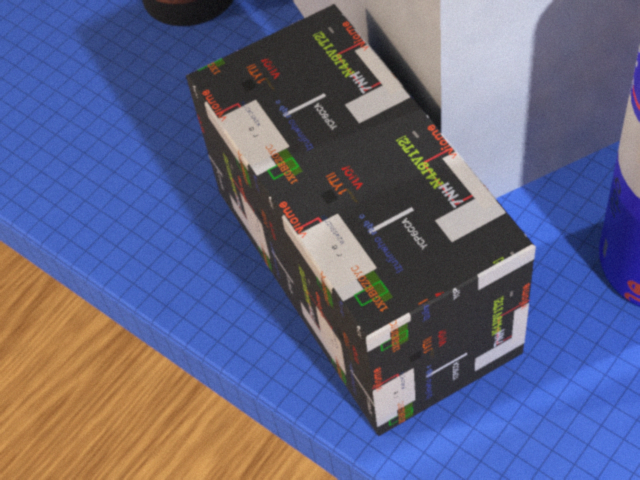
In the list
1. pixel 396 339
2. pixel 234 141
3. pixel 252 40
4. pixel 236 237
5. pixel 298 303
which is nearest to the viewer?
pixel 396 339

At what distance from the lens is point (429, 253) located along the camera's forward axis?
36.8cm

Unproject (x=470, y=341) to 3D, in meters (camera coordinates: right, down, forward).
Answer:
(0.052, 0.035, 0.395)

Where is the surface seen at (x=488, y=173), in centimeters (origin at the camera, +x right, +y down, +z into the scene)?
(6.6, -2.6, 45.1)

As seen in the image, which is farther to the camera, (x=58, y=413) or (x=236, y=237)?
(x=58, y=413)

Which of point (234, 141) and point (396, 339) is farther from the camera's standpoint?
point (234, 141)

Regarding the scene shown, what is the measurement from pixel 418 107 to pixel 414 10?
0.112ft

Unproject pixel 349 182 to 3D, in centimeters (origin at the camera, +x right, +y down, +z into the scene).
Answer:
(1.0, -1.9, 38.6)

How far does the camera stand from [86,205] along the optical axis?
1.593 feet

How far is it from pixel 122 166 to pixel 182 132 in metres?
0.030

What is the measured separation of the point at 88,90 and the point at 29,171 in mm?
49

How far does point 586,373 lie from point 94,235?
0.205m

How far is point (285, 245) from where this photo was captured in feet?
1.316

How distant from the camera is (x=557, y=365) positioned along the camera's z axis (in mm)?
425

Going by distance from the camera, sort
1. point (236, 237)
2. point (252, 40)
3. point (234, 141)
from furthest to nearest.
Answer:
point (252, 40), point (236, 237), point (234, 141)

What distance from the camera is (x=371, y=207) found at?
37.9 cm

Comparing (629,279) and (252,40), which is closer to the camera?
(629,279)

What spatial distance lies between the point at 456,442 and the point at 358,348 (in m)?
0.067

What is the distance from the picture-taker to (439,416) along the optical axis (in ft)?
1.374

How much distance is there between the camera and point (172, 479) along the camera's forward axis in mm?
1360

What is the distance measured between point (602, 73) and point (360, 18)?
0.095 metres

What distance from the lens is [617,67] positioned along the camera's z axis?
0.434m

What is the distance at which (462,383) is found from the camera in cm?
42.0
